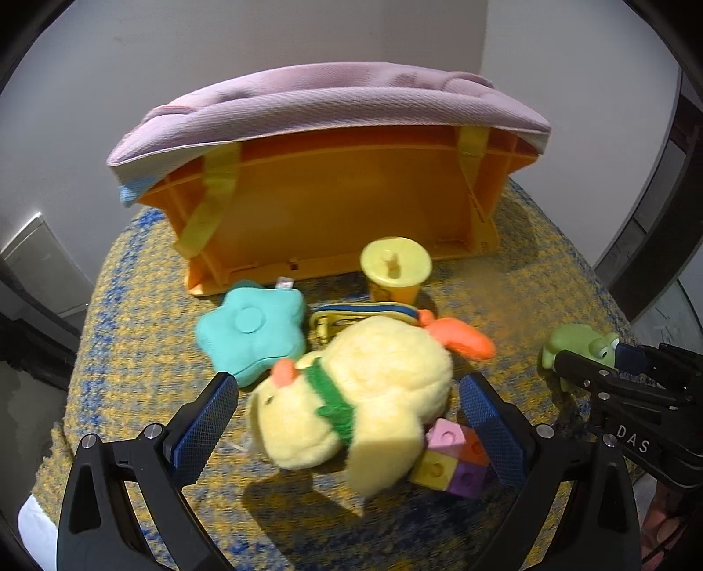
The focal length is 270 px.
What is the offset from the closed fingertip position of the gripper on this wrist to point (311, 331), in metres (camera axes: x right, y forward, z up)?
(-0.025, 0.045, 0.011)

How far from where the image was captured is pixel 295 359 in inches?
6.13

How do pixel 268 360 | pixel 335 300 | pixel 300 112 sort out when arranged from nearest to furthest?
pixel 300 112 → pixel 268 360 → pixel 335 300

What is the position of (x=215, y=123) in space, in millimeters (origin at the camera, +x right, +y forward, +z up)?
(-64, 98, 82)

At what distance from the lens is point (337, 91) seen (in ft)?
0.319

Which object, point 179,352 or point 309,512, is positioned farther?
point 179,352

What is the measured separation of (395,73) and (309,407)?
0.888 ft

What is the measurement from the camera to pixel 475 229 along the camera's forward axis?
0.624 feet

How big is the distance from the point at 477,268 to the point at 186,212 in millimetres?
218

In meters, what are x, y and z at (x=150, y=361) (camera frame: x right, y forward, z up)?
(-0.155, 0.163, -0.051)

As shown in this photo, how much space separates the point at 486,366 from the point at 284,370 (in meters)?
0.129

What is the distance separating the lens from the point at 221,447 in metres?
0.132

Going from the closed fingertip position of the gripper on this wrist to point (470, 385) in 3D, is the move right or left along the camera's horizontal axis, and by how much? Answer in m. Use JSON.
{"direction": "right", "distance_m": 0.048}

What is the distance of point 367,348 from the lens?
4.57 inches

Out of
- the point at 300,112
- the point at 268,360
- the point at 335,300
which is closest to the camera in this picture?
the point at 300,112

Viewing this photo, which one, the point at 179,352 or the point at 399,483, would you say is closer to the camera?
the point at 399,483

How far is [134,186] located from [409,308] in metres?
0.167

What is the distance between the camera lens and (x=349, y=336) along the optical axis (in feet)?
0.408

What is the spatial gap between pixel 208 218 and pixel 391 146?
112 millimetres

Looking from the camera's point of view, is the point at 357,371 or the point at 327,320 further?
the point at 327,320

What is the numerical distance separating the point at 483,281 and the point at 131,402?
293mm

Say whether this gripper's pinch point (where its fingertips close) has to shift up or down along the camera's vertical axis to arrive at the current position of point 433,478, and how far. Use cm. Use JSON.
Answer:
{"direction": "down", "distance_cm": 5.9}

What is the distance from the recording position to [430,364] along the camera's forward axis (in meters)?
0.111

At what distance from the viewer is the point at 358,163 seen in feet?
0.468

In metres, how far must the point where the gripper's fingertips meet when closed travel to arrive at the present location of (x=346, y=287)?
0.080

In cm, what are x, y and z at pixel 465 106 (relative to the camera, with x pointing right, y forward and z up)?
(5.8, 10.2, 9.4)

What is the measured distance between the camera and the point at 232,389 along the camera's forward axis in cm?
10.1
